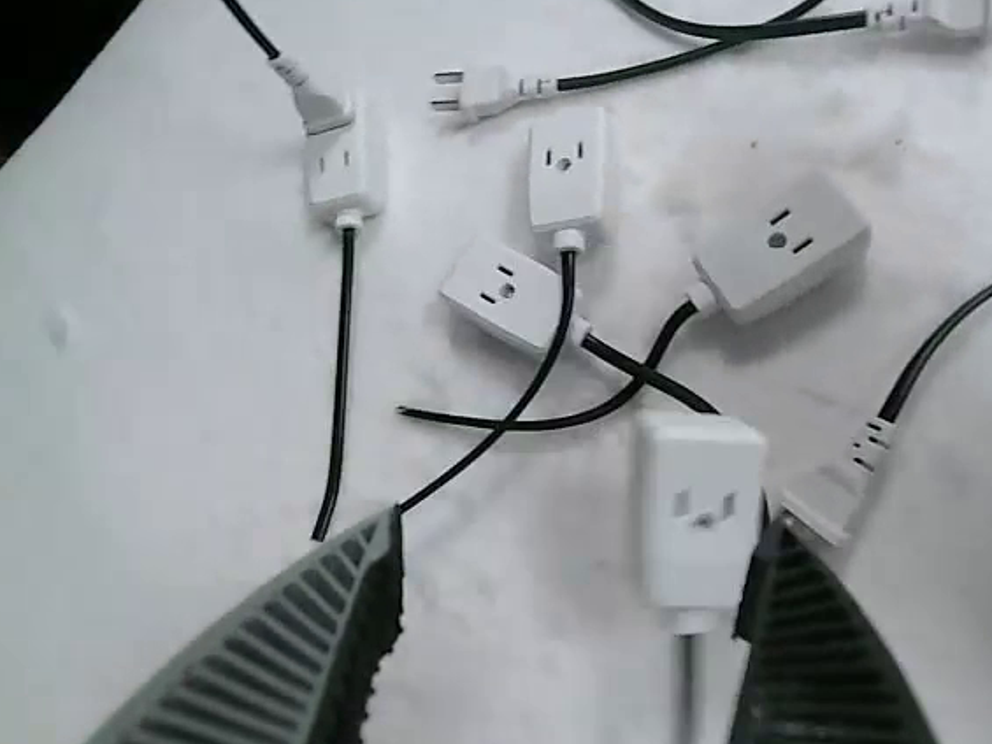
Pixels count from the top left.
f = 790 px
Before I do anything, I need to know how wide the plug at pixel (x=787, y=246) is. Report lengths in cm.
about 3.0 centimetres
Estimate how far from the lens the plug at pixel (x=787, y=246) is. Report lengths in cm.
about 24.9 centimetres
